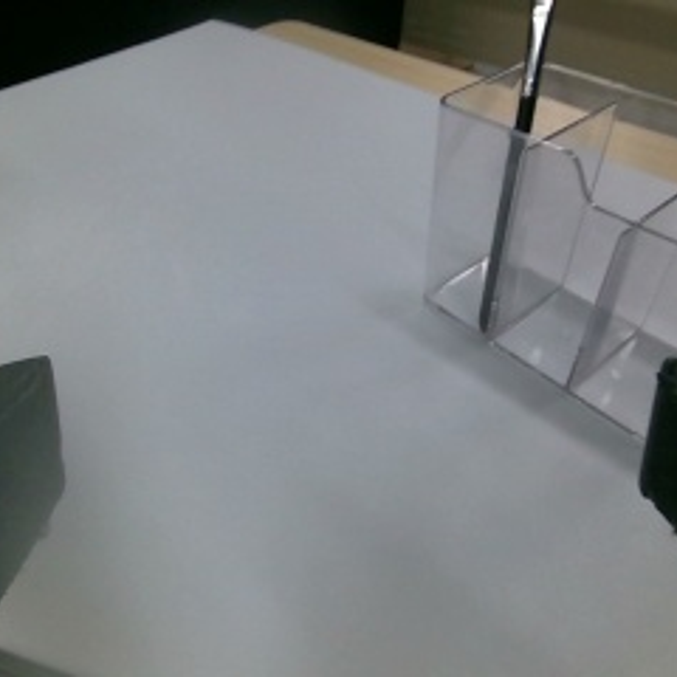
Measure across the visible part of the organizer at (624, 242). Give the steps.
Real size ≈ 11.5 cm
Edge pixels: (580, 396), (666, 101)
Size in pixels = √((666 − 580)² + (396 − 101)²) = 307 px
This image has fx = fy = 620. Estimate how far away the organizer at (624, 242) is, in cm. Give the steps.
Distance from the camera = focal length × real size ÷ size in pixels = 620 × 11.5 ÷ 307 = 23.2 cm
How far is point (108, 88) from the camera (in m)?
0.527
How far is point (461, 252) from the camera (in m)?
0.266
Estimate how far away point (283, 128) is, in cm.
45.0
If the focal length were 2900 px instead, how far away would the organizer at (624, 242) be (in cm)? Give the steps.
Distance from the camera = focal length × real size ÷ size in pixels = 2900 × 11.5 ÷ 307 = 108.6 cm
